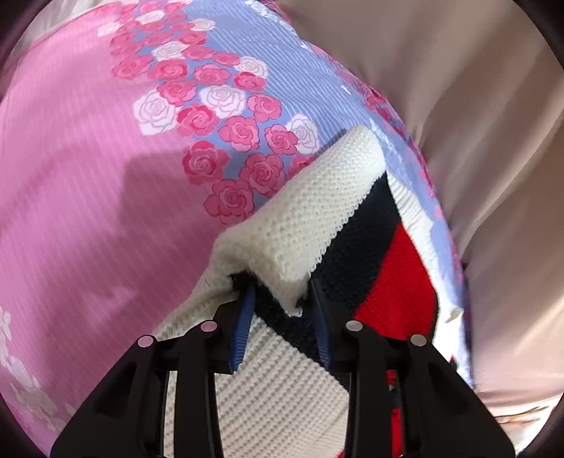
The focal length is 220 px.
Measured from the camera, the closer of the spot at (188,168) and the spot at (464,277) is the spot at (188,168).
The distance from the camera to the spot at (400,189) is 21.2 cm.
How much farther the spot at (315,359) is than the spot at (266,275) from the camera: 3.0 cm.
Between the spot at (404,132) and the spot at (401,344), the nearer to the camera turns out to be the spot at (401,344).
